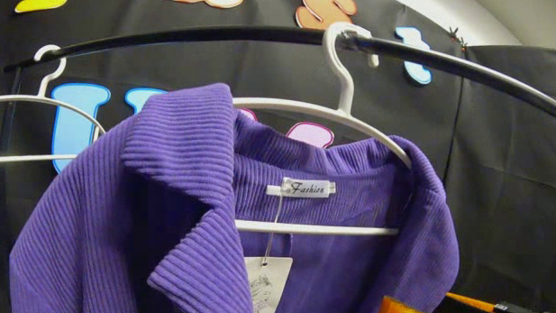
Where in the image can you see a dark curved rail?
(454, 64)

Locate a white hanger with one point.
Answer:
(341, 109)

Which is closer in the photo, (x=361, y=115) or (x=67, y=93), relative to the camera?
(x=67, y=93)

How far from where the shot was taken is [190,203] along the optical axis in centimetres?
11.3

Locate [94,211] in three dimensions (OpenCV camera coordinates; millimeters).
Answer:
(-91, 28, 120)

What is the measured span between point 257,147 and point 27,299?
183 millimetres

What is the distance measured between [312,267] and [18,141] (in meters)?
0.751

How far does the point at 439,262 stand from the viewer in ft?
0.649

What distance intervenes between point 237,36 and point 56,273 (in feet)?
0.797

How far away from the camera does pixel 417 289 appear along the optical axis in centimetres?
20.1

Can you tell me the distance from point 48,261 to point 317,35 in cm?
25.7

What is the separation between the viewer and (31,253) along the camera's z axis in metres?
0.105

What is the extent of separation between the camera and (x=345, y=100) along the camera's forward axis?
0.661 ft

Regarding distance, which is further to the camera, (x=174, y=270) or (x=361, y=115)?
(x=361, y=115)

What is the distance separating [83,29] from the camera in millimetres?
579

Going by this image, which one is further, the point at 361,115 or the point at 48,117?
the point at 361,115

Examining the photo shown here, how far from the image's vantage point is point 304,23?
768mm

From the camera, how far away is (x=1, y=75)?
488mm

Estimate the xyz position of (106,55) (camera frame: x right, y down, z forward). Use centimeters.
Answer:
(-40.4, -31.5, 59.7)
